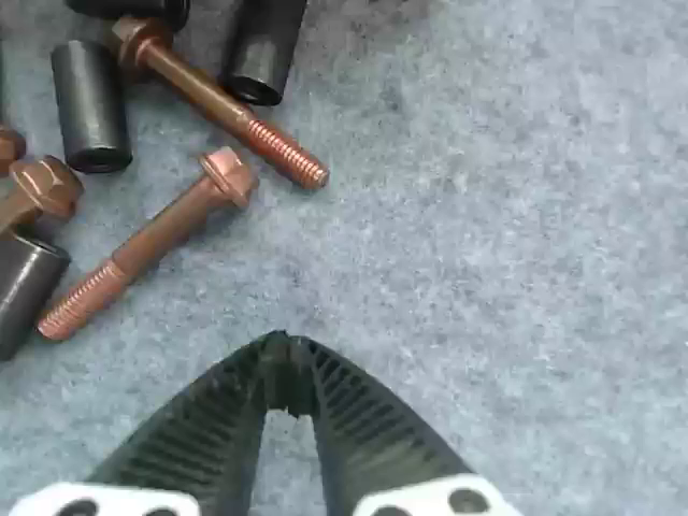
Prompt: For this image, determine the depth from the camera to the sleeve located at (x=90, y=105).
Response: 13.4 centimeters

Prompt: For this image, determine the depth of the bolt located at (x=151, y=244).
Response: 13.1 centimeters

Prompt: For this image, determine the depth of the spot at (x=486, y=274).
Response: 13.6 centimeters

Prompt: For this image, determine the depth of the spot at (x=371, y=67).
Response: 14.5 centimeters

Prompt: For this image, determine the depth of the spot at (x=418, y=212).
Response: 13.9 centimeters

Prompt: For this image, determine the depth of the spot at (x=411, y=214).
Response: 13.9 centimeters

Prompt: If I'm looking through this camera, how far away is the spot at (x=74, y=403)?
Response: 13.8 centimeters

